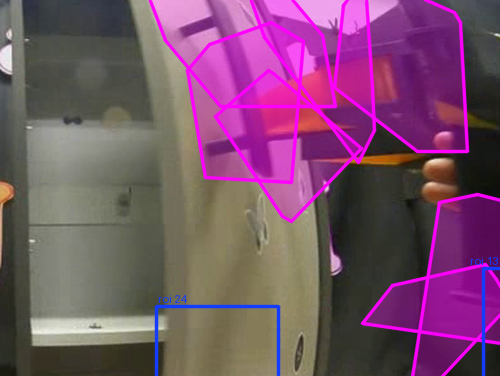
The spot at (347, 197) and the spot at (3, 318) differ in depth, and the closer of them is the spot at (3, 318).
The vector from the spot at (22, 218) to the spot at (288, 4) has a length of 168.1 centimetres.
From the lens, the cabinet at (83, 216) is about 65.1 centimetres away.
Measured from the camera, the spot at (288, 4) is 169.6 centimetres away.
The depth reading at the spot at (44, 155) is 63.6 centimetres.
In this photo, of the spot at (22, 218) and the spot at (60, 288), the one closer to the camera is the spot at (22, 218).
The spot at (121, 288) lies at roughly 66.3 centimetres from the camera.
